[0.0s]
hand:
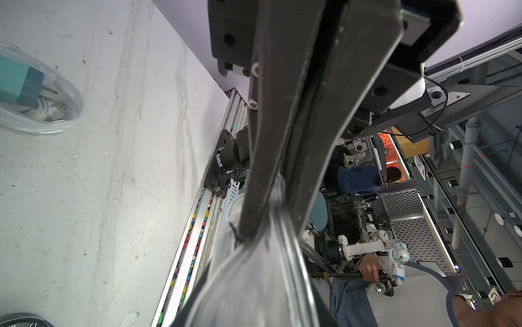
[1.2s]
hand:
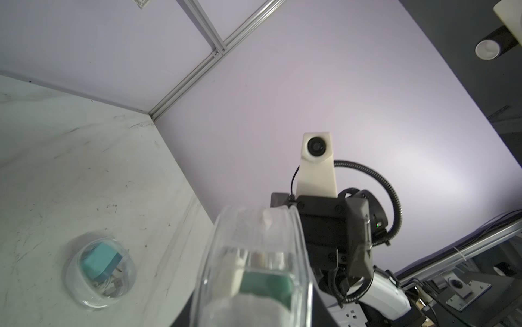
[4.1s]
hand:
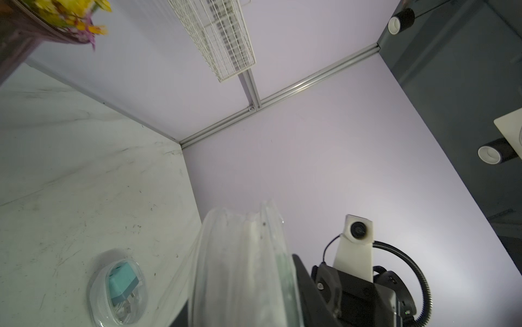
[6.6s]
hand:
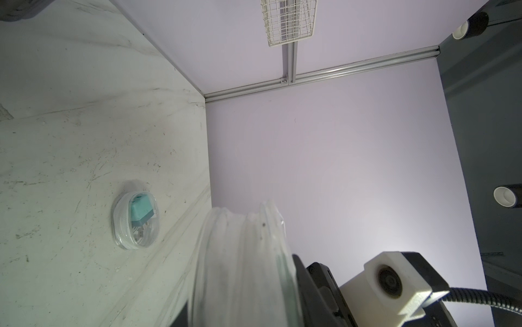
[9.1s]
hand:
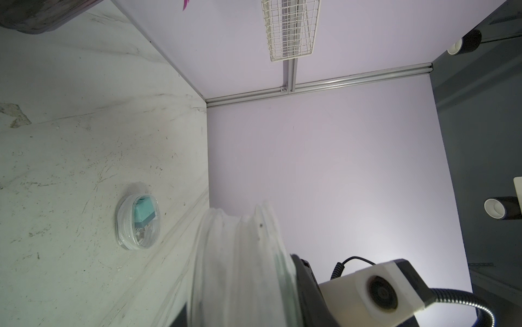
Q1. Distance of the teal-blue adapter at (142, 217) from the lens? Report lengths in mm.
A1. 369

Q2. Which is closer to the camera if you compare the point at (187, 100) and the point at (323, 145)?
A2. point at (187, 100)

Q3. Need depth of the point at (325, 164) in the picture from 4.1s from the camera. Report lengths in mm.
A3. 753

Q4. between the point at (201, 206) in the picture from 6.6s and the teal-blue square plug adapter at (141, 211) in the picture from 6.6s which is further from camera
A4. point at (201, 206) in the picture from 6.6s

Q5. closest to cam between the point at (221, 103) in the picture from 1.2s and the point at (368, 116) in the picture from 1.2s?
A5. point at (368, 116) in the picture from 1.2s

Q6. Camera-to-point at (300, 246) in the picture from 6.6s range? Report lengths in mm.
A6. 747

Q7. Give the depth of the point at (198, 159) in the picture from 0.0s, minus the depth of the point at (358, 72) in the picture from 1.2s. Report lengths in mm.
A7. -193

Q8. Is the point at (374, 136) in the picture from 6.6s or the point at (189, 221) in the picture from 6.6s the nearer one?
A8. point at (189, 221) in the picture from 6.6s

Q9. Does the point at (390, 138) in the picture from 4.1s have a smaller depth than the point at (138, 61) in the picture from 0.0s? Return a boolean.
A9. False

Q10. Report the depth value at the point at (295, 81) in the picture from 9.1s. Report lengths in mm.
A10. 739

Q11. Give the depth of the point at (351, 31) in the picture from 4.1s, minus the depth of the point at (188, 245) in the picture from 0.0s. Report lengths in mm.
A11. 284

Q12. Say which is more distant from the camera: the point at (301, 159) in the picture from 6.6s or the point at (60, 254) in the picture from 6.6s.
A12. point at (301, 159) in the picture from 6.6s

